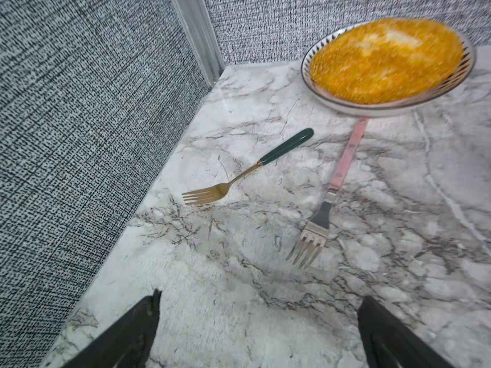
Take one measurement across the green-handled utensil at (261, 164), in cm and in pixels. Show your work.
Physical size ≈ 17.6 cm
Edges: (187, 204), (306, 140)
Size in pixels = √((306 − 187)² + (204 − 140)²) = 135 px
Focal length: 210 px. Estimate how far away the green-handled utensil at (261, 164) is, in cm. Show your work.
Depth = focal length × physical size / size in pixels = 210 × 17.6 / 135 = 27.4 cm
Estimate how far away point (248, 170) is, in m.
0.272
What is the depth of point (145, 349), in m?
0.085
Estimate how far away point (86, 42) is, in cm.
27.3
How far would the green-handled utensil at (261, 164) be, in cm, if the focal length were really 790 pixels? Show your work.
Depth = focal length × physical size / size in pixels = 790 × 17.6 / 135 = 103.0 cm
